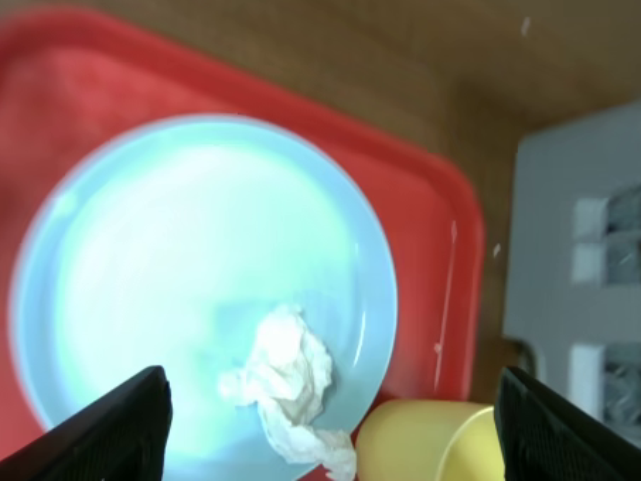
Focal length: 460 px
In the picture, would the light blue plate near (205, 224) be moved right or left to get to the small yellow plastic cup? right
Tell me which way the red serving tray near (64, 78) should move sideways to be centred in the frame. right
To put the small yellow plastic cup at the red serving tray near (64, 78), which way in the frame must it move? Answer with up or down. up
